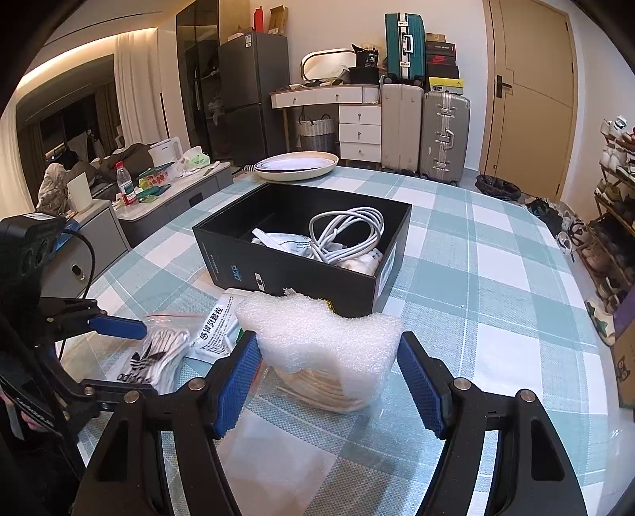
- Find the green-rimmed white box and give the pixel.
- Not in frame.
